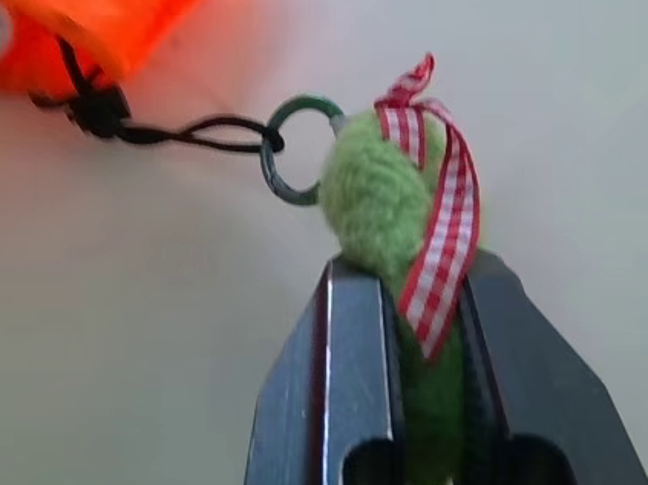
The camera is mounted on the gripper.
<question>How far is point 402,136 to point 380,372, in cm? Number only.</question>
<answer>3.7</answer>
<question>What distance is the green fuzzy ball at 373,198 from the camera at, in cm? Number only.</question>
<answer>7.9</answer>
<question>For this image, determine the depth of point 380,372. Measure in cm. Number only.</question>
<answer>6.2</answer>
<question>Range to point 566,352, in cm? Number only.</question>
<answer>6.5</answer>
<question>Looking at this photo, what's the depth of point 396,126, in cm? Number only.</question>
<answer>8.7</answer>
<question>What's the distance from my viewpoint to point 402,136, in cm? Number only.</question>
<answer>8.6</answer>
